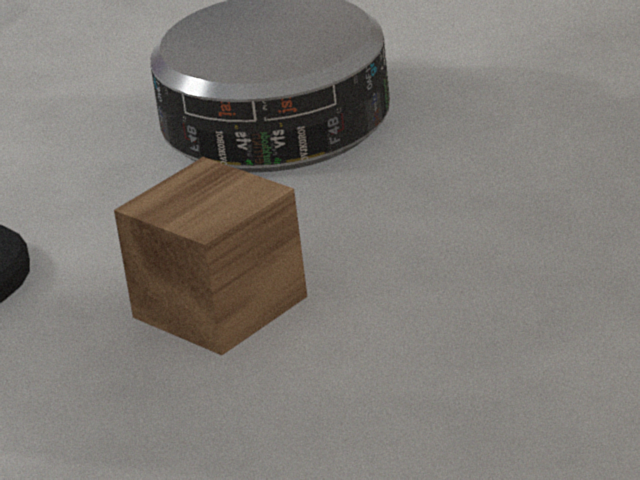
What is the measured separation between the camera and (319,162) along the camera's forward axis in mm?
712

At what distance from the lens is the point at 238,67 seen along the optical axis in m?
0.705

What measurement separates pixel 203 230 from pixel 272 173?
11.3 centimetres

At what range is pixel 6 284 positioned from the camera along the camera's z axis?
64.9 centimetres

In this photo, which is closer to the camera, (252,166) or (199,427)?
(199,427)

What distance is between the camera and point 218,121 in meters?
0.699

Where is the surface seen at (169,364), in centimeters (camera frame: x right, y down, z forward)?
(-4.6, 3.8, 61.1)

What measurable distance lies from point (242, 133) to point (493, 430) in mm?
178

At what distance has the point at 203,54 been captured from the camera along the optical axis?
717 millimetres

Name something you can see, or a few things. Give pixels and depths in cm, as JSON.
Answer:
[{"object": "block", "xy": [212, 254], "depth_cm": 59.5}]

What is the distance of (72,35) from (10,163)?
110mm

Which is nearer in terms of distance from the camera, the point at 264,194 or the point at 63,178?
the point at 264,194

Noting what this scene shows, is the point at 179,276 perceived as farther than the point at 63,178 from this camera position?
No

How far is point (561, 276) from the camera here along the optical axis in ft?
2.070

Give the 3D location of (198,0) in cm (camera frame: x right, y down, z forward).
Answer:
(-5.1, -10.1, 84.7)

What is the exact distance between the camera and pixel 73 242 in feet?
2.234

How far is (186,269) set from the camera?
604 millimetres

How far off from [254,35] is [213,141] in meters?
0.047
